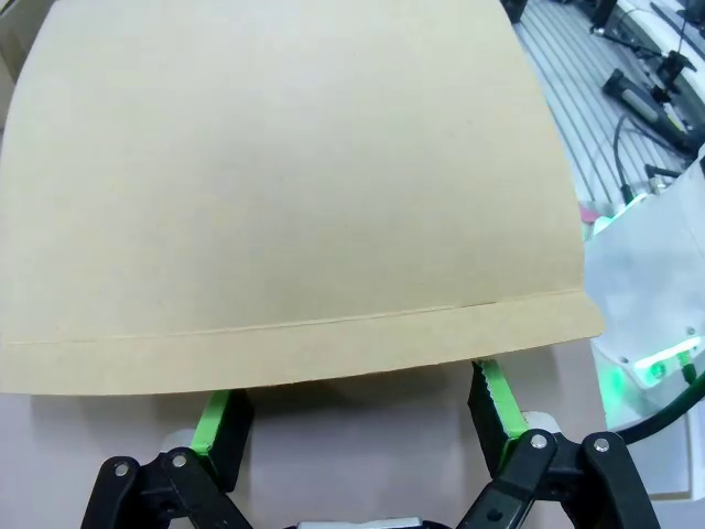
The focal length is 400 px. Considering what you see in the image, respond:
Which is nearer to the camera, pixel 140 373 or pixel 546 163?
pixel 140 373

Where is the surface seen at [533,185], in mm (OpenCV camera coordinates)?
(71, -33, 143)

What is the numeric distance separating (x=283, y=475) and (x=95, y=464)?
0.083 meters

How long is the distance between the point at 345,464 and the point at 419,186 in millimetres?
109

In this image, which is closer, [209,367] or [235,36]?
[209,367]

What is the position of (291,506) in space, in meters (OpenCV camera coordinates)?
(-0.024, 0.093, 0.137)

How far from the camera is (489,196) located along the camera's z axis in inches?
5.41

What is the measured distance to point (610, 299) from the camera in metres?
0.283

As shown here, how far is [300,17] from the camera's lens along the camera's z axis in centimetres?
14.5

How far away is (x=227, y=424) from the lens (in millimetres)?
112

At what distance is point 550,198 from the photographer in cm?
14.4

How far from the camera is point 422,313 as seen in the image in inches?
5.05

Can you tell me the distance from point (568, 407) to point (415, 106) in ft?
0.490

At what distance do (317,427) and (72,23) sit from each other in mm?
218

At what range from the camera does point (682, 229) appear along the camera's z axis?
20.7 cm

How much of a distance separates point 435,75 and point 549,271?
0.294 feet

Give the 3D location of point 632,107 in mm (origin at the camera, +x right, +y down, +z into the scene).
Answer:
(469, -273, 511)

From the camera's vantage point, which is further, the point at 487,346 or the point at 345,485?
the point at 345,485

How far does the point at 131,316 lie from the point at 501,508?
0.123m

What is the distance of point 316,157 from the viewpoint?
131 millimetres

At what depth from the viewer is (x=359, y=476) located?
14.4 cm
